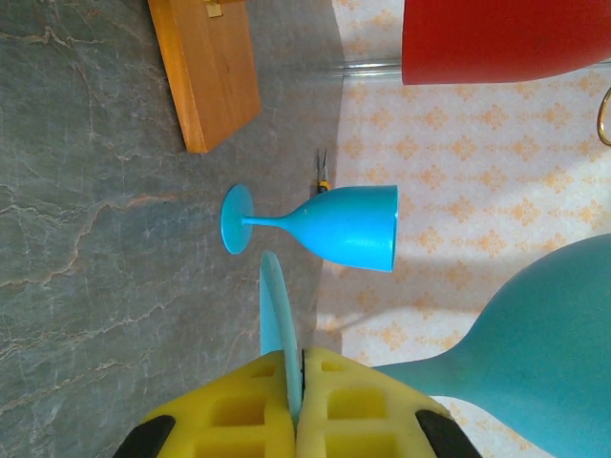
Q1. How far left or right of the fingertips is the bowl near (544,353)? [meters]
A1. right by 0.070 meters

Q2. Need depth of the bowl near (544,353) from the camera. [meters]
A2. roughly 0.108 meters

